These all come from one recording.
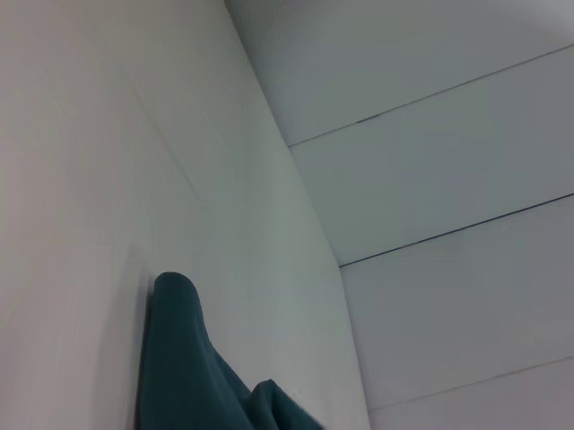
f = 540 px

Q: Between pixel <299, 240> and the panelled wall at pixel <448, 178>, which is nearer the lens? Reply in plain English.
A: The nearer one is pixel <299, 240>.
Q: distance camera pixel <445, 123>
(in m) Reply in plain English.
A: Its depth is about 1.101 m.
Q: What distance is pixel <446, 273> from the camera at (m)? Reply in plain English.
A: I'd say 1.222 m.
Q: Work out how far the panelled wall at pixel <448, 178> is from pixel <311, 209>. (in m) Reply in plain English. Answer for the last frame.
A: About 0.302 m, straight-line.
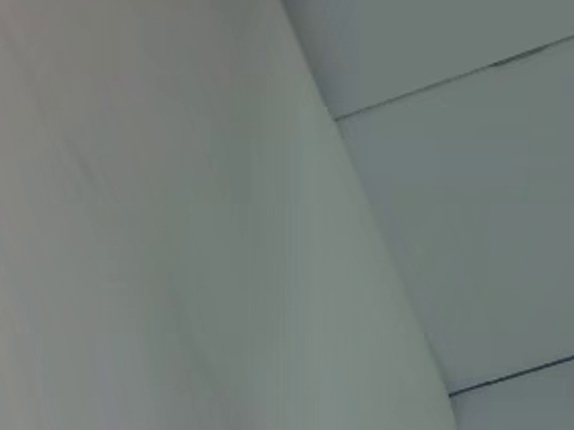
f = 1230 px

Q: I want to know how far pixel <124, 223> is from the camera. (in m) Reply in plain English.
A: It's about 0.479 m away.
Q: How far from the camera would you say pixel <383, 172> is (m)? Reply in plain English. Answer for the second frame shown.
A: 1.153 m from the camera.
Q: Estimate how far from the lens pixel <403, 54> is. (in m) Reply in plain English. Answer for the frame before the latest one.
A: Around 1.009 m.
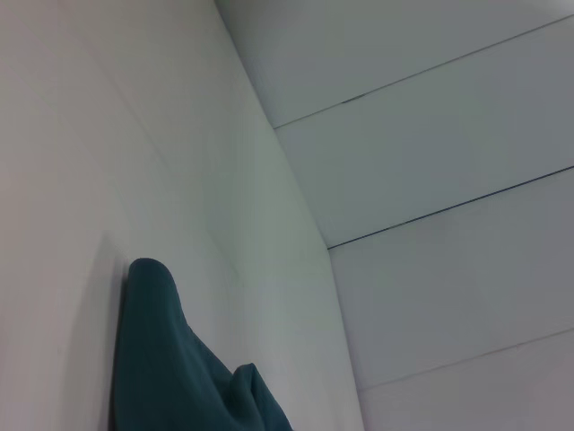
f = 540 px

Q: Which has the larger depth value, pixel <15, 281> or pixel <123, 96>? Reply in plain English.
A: It's pixel <123, 96>.
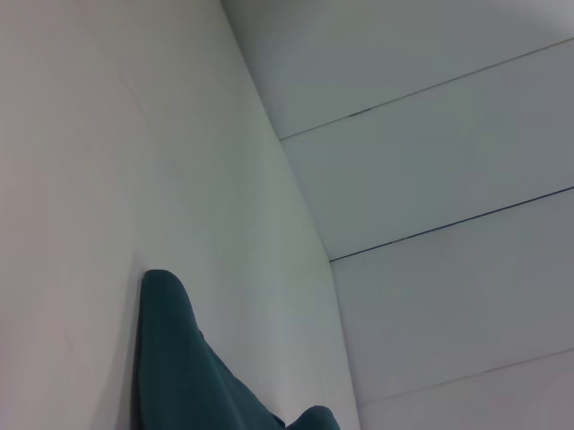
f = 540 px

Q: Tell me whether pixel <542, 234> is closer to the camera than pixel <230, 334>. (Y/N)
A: N
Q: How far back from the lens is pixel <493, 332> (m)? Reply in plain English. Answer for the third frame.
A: Close to 1.064 m.
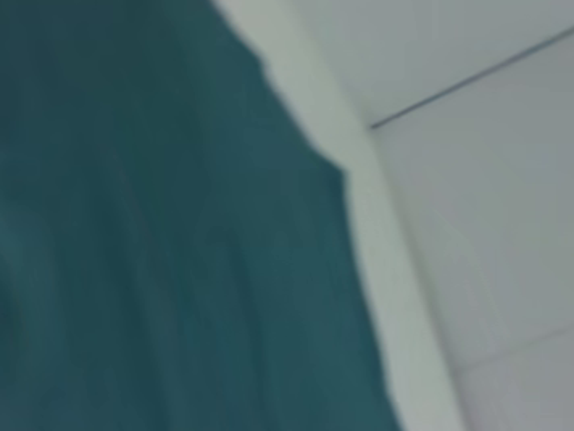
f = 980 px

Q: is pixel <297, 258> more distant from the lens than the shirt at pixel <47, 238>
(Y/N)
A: Y
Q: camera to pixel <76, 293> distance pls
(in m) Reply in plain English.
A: 0.360 m from the camera.
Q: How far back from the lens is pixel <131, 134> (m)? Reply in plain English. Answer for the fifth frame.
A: The camera is 0.483 m from pixel <131, 134>.
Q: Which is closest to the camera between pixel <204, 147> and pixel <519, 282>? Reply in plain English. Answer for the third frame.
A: It looks like pixel <204, 147> is nearer.
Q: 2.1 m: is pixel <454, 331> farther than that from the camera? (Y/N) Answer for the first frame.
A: N
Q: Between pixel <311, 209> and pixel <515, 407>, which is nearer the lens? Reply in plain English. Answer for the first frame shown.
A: It looks like pixel <515, 407> is nearer.
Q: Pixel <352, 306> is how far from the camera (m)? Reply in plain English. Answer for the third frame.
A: 1.223 m.
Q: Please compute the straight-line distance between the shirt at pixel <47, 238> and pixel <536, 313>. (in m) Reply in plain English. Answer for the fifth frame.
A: It comes to 0.814 m.
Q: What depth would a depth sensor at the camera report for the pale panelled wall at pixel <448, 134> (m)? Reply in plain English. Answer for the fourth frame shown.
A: About 1.122 m from the camera.
